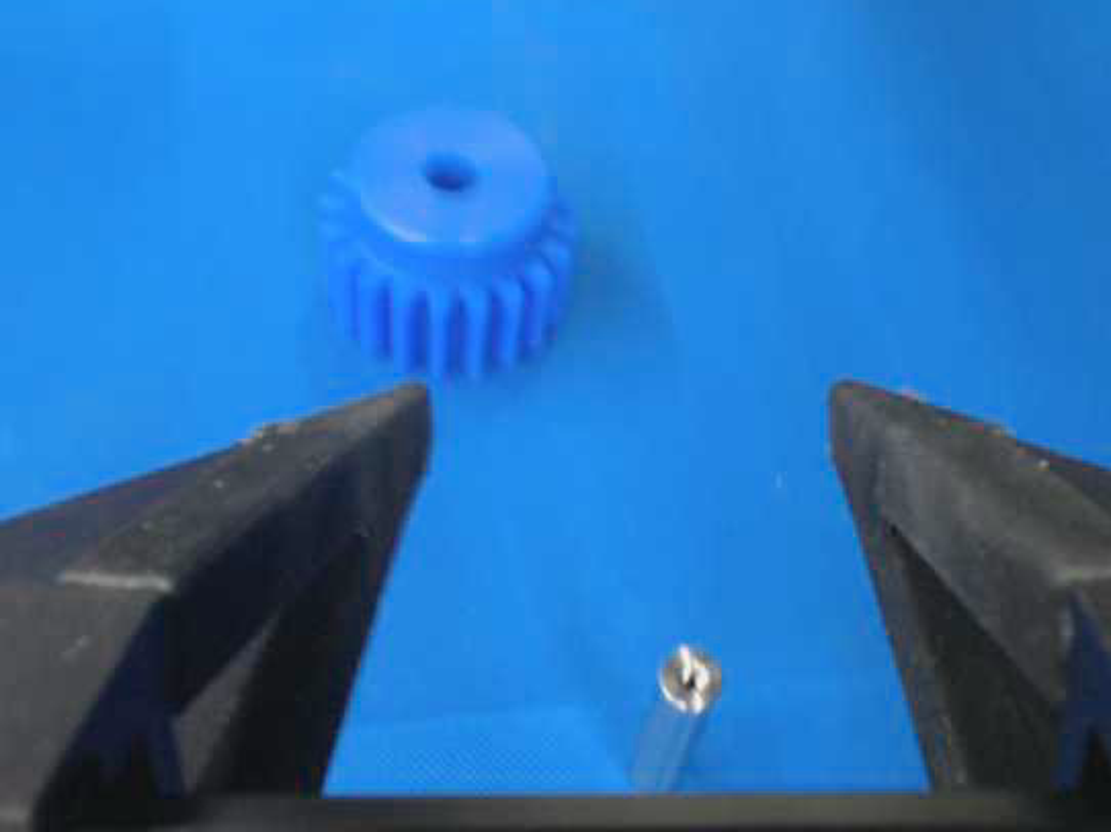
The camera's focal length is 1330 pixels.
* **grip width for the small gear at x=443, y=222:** 6.2cm
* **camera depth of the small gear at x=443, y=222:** 31.2cm
